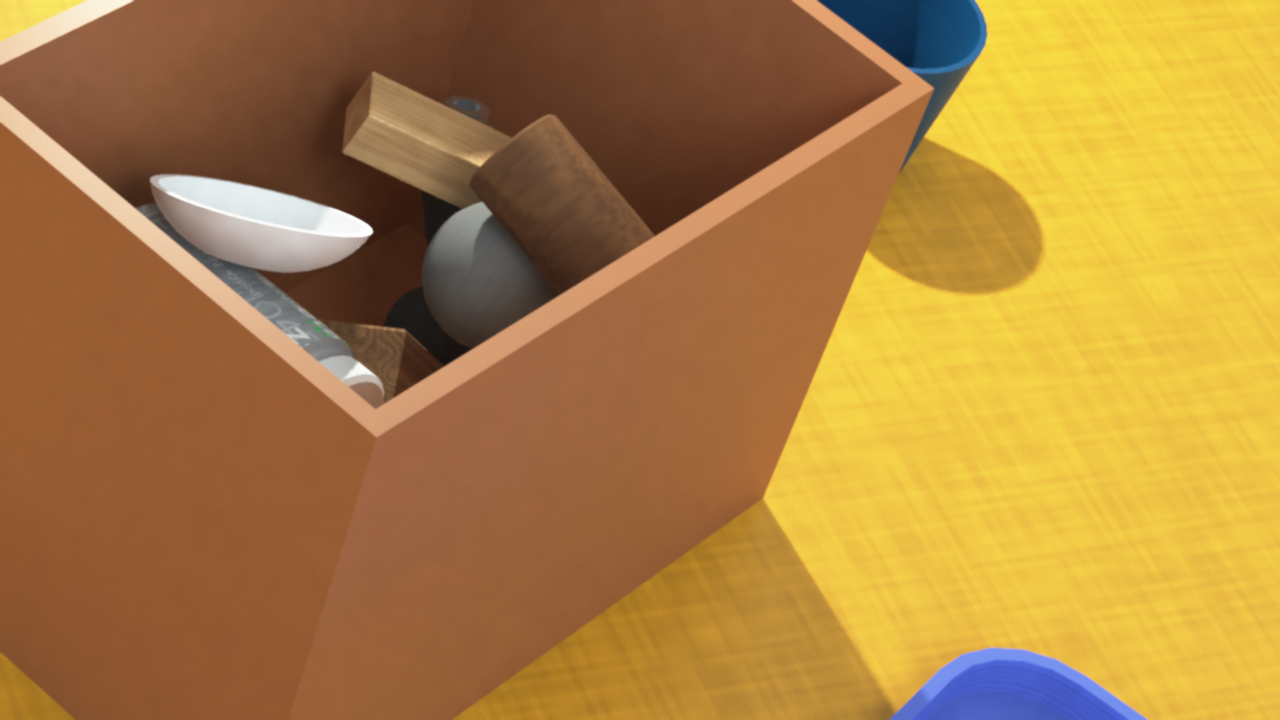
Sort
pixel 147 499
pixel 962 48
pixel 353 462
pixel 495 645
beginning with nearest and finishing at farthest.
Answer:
1. pixel 353 462
2. pixel 147 499
3. pixel 495 645
4. pixel 962 48

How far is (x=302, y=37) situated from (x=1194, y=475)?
44.1 cm

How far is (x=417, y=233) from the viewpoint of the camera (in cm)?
159.1

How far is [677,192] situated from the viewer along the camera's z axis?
4.871 ft

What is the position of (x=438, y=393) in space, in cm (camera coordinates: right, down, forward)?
(-6.3, 1.1, 121.2)

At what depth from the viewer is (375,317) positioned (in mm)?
1548

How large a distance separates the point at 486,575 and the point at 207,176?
0.649ft

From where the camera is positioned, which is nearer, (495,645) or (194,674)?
(194,674)

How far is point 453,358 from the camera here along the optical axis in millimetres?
1460

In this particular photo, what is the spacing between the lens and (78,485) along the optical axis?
51.36 inches

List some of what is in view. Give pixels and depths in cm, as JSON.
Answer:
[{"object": "cylinder", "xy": [558, 204], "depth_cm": 136.9}, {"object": "ball", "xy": [479, 278], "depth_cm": 139.6}]

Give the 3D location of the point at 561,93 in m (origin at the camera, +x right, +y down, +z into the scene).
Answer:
(-0.031, -0.104, 1.503)

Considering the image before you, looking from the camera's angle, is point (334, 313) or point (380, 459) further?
point (334, 313)

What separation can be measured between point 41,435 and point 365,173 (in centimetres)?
26.5

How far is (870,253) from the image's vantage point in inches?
65.46

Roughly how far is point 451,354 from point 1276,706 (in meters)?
0.360

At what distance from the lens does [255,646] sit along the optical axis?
4.192 ft

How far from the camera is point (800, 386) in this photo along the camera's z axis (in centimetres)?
148.6
